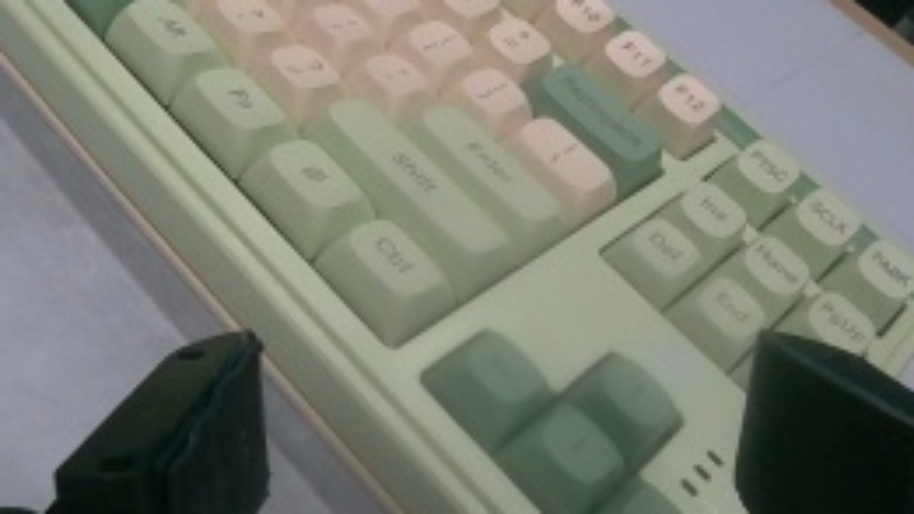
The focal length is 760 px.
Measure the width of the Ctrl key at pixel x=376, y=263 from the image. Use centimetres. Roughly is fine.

2 centimetres

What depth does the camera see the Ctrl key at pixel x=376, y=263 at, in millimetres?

140 millimetres

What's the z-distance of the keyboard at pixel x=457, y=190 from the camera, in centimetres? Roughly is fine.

16 centimetres

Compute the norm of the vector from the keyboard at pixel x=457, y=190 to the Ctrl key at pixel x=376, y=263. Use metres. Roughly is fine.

0.03 metres

